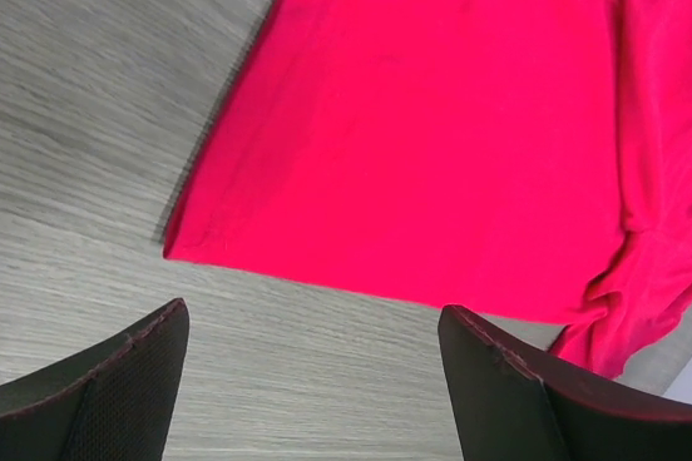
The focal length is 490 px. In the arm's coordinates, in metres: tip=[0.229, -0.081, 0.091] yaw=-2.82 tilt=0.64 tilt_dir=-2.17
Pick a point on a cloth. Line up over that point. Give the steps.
Cloth: at (482, 129)
Spot straight below the gripper: (222, 216)
Offset right in the picture ~ 0.148 m
Offset up in the picture ~ 0.017 m
Picture right, in the arm's axes = (cos(yaw), sin(yaw)) = (cos(-2.82), sin(-2.82)) = (-0.949, -0.316)
Picture up, in the arm's axes = (-sin(yaw), cos(yaw)) = (0.316, -0.949)
Move = offset right * picture right + offset up * picture up = 0.148 * (-0.949, -0.316) + 0.017 * (0.316, -0.949) = (-0.135, -0.063) m
New position = tip + move = (0.229, -0.081) + (-0.135, -0.063) = (0.094, -0.144) m
Distance to move = sqrt((-0.135)**2 + (-0.063)**2) = 0.149 m
Lined up before the move (within 0.02 m)? 0.149 >= 0.02, so no
